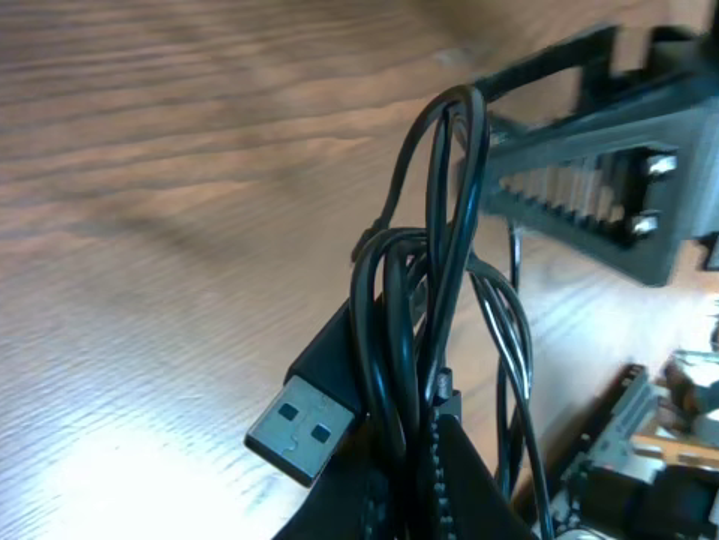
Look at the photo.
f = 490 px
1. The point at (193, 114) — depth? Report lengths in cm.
About 30.4 cm.
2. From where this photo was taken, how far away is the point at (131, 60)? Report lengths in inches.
About 11.2 in.
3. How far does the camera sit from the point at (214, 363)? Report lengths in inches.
About 12.2 in.
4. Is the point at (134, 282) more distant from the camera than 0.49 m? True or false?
False.
